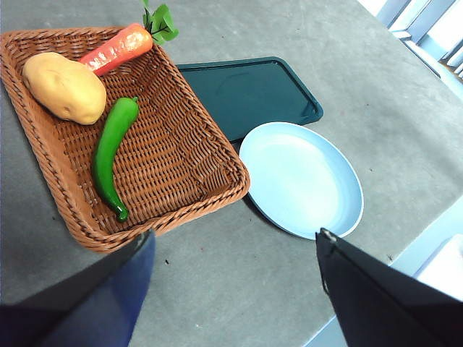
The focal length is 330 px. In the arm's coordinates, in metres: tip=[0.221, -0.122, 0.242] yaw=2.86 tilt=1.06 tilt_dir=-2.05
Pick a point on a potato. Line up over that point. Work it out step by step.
Potato: at (64, 88)
Where the gripper would land: below the picture
Offset right in the picture ≈ -0.141 m
Offset up in the picture ≈ 0.230 m
Picture right, in the arm's axes = (cos(yaw), sin(yaw)) = (cos(2.86), sin(2.86)) = (-0.961, 0.278)
Picture up, in the arm's axes = (-sin(yaw), cos(yaw)) = (-0.278, -0.961)
Move = offset right * picture right + offset up * picture up = -0.141 * (-0.961, 0.278) + 0.230 * (-0.278, -0.961) = (0.072, -0.260) m
New position = tip + move = (0.221, -0.122) + (0.072, -0.260) = (0.293, -0.382) m
Length of the move = sqrt(0.072^2 + (-0.260)^2) = 0.270 m
Lined up already (within 0.02 m)? 0.270 >= 0.02, so no
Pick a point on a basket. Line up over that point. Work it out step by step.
Basket: at (181, 210)
Where the gripper would land: below the picture
Offset right in the picture ≈ -0.001 m
Offset up in the picture ≈ 0.116 m
Picture right, in the arm's axes = (cos(yaw), sin(yaw)) = (cos(2.86), sin(2.86)) = (-0.961, 0.278)
Picture up, in the arm's axes = (-sin(yaw), cos(yaw)) = (-0.278, -0.961)
Move = offset right * picture right + offset up * picture up = -0.001 * (-0.961, 0.278) + 0.116 * (-0.278, -0.961) = (-0.031, -0.112) m
New position = tip + move = (0.221, -0.122) + (-0.031, -0.112) = (0.190, -0.234) m
Length of the move = sqrt((-0.031)^2 + (-0.112)^2) = 0.116 m
Lined up already (within 0.02 m)? 0.116 >= 0.02, so no
